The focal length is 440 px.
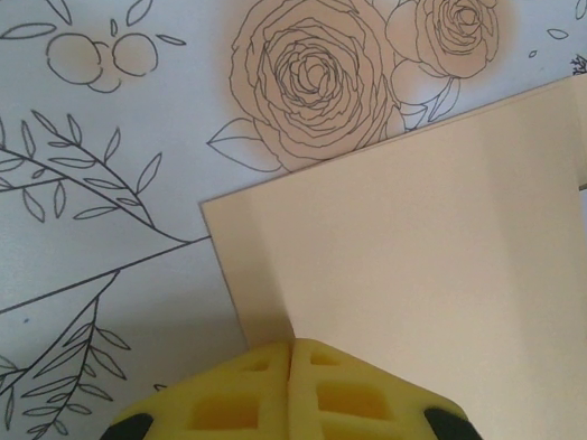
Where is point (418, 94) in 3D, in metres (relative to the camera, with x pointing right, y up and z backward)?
(0.030, 0.030, -0.104)

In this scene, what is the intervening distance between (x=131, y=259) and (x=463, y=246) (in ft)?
0.261

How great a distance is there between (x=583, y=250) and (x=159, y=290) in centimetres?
12.0

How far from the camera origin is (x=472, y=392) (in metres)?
0.116

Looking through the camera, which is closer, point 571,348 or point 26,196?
point 26,196

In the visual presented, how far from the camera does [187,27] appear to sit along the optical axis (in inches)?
3.27

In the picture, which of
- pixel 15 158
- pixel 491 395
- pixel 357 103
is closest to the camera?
pixel 15 158

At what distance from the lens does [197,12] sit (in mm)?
83

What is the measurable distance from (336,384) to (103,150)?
59 mm

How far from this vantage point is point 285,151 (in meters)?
0.093

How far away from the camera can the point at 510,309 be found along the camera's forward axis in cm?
11.9

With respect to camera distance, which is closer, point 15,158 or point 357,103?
point 15,158

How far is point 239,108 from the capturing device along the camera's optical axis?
0.289ft

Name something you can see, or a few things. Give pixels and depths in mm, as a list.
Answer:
- envelope [432,259]: 108 mm

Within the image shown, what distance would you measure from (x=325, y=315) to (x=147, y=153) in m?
0.051

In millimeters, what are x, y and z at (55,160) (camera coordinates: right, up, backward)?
(-43, 11, -76)

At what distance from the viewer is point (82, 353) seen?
81 millimetres

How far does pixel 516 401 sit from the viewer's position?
12.3 centimetres
